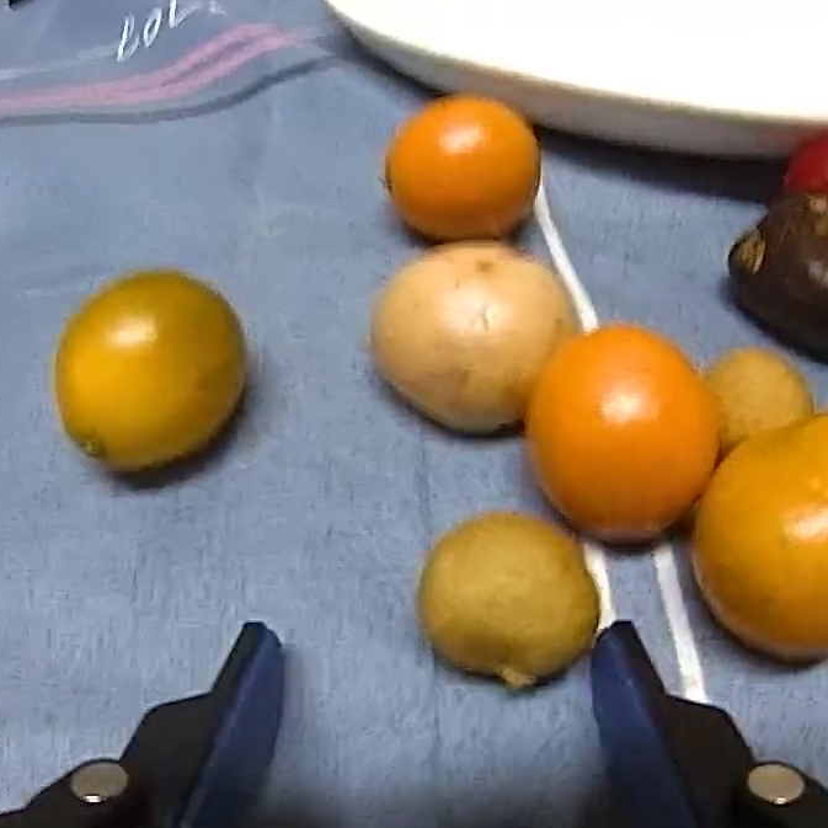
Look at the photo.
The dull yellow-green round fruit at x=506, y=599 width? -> 29 millimetres
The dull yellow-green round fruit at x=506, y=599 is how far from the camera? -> 111 millimetres
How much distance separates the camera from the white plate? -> 272 millimetres
